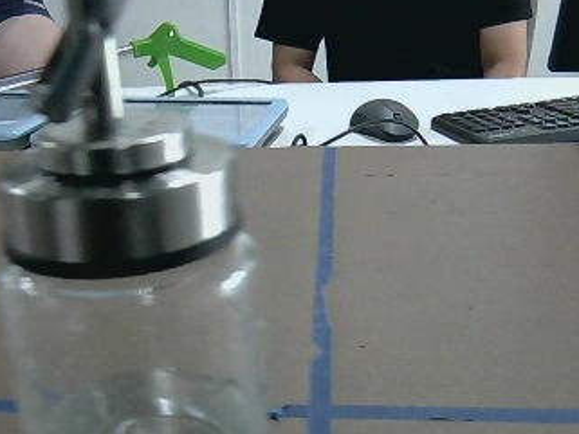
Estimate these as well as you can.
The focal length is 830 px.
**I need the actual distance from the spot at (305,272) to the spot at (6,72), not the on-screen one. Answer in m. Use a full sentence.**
The distance separating the spot at (305,272) and the spot at (6,72) is roughly 1.284 metres.

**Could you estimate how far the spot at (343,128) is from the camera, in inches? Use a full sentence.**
The z-distance from the camera to the spot at (343,128) is 45.3 inches.

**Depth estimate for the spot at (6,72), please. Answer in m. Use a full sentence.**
Seen from the camera, the spot at (6,72) lies at a depth of 1.620 metres.

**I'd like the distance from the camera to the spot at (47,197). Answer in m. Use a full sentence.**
Along the camera's viewing axis, the spot at (47,197) is 0.166 metres out.

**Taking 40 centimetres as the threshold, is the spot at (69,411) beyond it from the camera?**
No

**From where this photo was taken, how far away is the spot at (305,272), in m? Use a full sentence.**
The depth of the spot at (305,272) is 0.507 metres.

